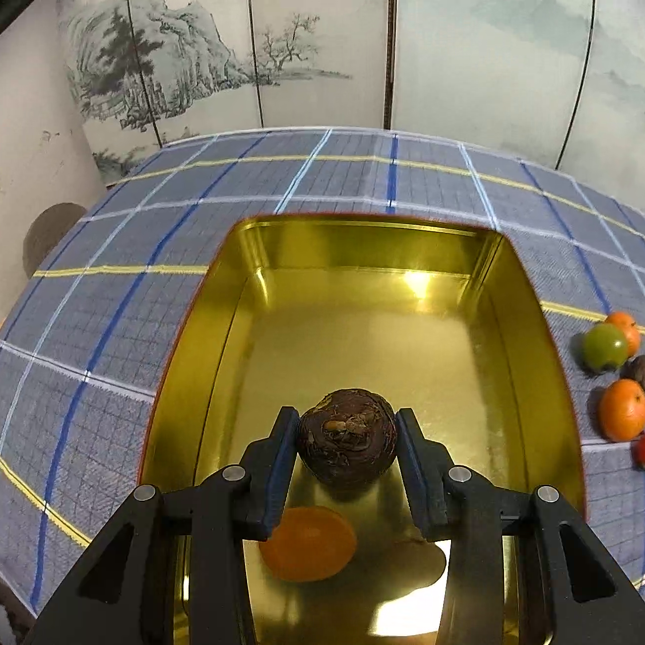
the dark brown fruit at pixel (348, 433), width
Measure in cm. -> 3.7 cm
